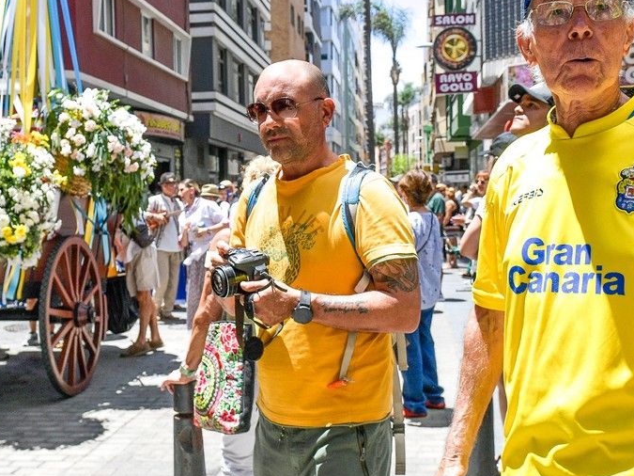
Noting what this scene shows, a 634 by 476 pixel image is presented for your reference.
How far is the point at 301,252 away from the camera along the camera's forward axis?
295cm

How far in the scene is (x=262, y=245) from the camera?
10.1 ft

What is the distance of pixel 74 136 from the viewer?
7.88 meters

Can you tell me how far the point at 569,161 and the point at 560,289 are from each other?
12.2 inches

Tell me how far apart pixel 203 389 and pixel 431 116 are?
74227 mm

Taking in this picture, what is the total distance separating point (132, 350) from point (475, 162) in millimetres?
31168

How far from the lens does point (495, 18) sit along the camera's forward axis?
2369 centimetres

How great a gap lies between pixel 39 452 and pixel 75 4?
581 inches

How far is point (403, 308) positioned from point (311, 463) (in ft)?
1.86

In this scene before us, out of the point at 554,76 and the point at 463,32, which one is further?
the point at 463,32

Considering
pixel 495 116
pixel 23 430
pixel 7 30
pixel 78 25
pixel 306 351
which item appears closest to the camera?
pixel 306 351

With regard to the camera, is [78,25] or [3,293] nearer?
[3,293]

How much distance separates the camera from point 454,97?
129ft

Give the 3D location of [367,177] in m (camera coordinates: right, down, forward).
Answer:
(0.16, -0.20, 3.00)

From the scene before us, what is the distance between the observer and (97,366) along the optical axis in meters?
9.78

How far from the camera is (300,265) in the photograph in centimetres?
294

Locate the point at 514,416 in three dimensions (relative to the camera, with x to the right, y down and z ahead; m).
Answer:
(0.47, 0.42, 2.20)

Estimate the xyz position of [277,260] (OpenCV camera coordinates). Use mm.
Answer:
(-131, 72, 2994)

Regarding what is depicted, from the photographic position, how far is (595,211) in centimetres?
212

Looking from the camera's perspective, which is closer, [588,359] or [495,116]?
[588,359]

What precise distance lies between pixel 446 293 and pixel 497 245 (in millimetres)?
15366

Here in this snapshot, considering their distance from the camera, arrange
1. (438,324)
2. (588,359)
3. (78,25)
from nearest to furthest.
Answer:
(588,359) < (438,324) < (78,25)

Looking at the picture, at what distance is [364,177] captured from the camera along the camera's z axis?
299 centimetres
